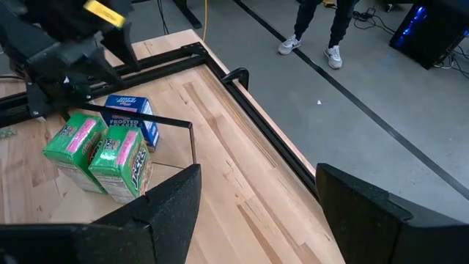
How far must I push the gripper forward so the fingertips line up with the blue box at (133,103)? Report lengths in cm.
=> Approximately 31.4 cm
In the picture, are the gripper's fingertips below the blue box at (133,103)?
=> Yes
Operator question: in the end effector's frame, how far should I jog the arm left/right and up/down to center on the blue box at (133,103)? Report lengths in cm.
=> 19.8 cm left, 4.5 cm down
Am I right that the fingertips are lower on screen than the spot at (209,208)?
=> No
